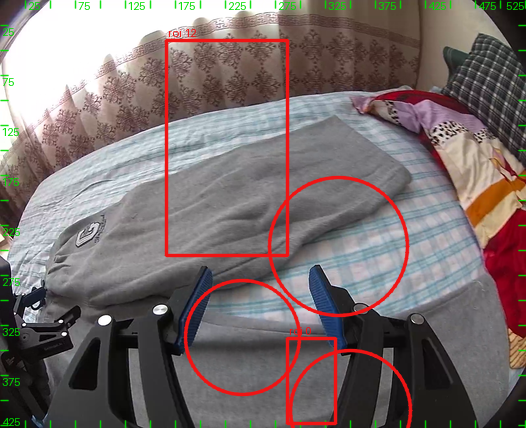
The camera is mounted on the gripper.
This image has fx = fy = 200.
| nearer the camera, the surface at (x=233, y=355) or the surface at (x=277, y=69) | surface at (x=233, y=355) |
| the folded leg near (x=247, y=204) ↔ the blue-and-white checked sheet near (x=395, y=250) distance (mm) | 190 |
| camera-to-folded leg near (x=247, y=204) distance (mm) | 255 |
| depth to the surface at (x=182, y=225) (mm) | 261 |
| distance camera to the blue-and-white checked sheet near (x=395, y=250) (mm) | 194 |
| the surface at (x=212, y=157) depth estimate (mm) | 364 |
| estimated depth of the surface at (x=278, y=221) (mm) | 239 |
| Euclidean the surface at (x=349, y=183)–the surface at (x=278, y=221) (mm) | 123 |
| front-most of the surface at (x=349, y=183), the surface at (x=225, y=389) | surface at (x=225, y=389) |
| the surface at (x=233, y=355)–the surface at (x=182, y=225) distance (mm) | 179 |
